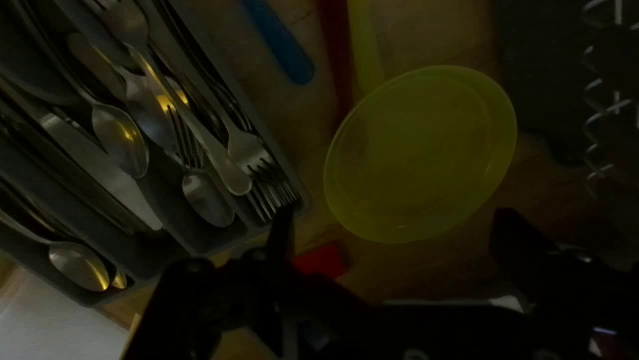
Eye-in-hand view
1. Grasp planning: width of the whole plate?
185mm.
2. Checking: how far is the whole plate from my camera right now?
356mm.
